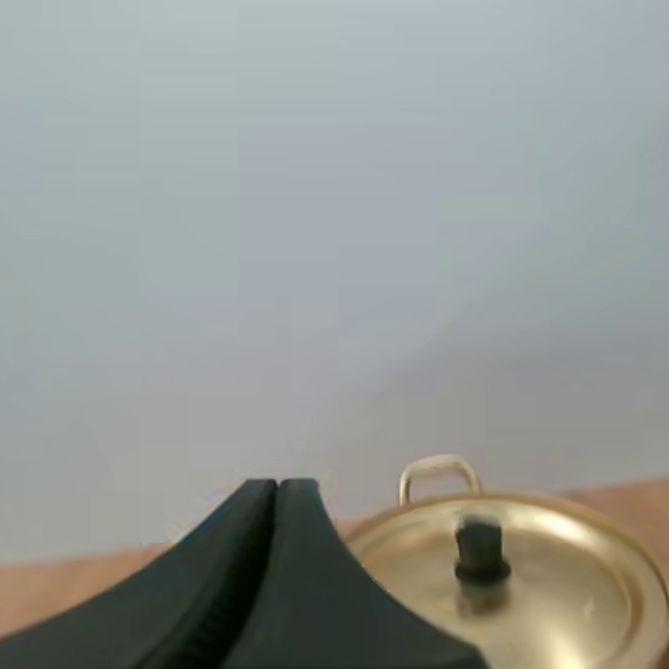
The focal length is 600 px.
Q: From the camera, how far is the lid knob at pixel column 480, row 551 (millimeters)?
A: 285mm
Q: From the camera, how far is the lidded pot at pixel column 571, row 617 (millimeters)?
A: 265mm
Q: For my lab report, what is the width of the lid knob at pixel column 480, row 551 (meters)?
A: 0.020m
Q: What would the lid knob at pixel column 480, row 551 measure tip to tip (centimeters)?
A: 3.1cm
